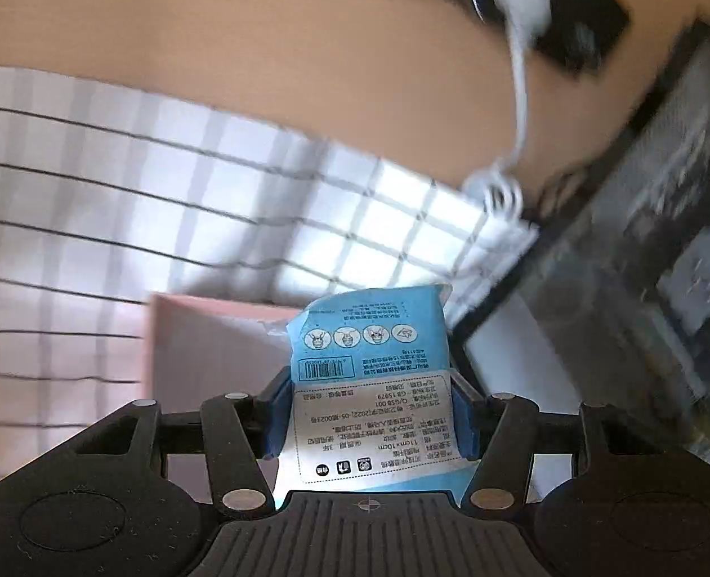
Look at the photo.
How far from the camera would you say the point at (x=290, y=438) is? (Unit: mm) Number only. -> 115
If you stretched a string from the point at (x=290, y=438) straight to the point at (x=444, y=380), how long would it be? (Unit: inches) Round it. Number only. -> 2
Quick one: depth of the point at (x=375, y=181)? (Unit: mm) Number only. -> 330
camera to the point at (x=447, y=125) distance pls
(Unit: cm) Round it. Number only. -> 31
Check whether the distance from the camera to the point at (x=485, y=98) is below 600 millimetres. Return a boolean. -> true
